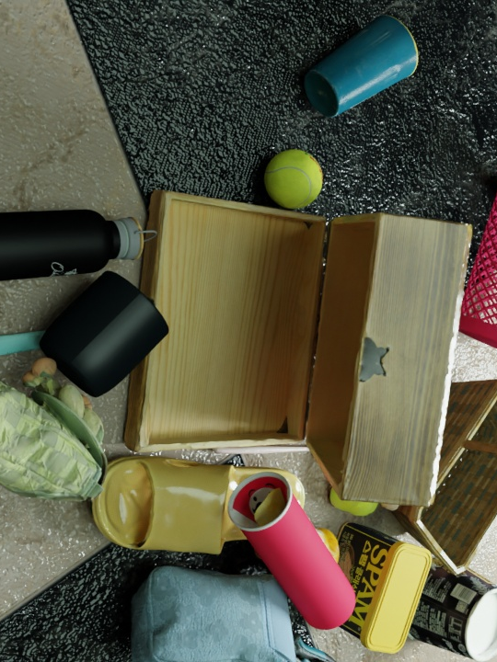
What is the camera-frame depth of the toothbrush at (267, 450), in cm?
101.3
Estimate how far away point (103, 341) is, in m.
0.774
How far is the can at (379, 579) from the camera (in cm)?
108.3
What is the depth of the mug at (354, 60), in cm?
97.7
